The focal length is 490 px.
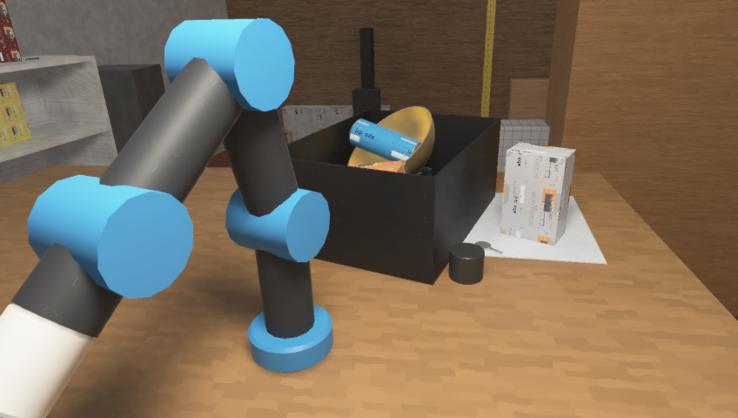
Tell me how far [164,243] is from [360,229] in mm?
418

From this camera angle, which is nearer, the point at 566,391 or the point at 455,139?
the point at 566,391

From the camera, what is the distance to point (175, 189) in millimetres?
375

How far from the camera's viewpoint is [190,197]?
1.11 meters

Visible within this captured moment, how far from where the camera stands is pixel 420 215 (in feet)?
2.29

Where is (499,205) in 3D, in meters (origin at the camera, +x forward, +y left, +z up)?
(1.007, -0.269, 0.006)

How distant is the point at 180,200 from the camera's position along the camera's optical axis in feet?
1.26

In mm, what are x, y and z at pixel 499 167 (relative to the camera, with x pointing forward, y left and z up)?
(2087, -561, 177)

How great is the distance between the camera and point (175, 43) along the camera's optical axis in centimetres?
42.6

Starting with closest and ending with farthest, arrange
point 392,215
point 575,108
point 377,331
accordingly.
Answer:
1. point 377,331
2. point 392,215
3. point 575,108

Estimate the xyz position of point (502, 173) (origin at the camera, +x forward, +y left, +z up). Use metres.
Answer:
(1.199, -0.329, 0.087)

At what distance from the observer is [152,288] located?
0.36m

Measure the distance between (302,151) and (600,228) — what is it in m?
0.57

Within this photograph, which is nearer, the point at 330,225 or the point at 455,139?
the point at 330,225

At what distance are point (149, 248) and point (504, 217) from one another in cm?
66.0

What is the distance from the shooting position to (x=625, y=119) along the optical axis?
1742 mm

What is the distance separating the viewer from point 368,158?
1013mm

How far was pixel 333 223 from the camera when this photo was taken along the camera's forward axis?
2.538 ft

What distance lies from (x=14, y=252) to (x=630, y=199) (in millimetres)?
1904

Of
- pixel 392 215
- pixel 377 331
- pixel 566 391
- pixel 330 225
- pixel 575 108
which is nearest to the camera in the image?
pixel 566 391

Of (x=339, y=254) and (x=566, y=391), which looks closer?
(x=566, y=391)

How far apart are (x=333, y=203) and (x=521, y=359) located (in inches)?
13.85

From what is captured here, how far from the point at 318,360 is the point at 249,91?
0.33 m
